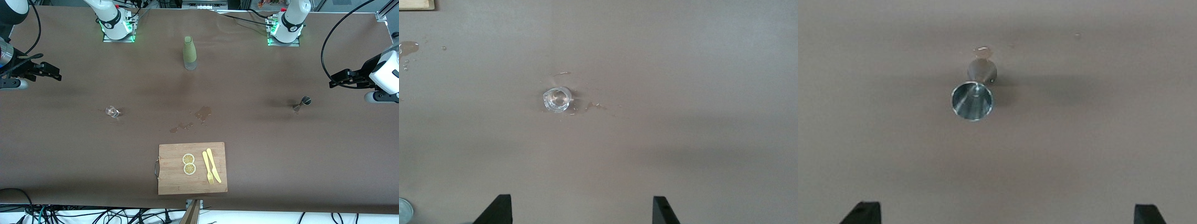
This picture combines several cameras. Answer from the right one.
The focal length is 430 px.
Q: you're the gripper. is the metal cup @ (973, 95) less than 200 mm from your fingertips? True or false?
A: False
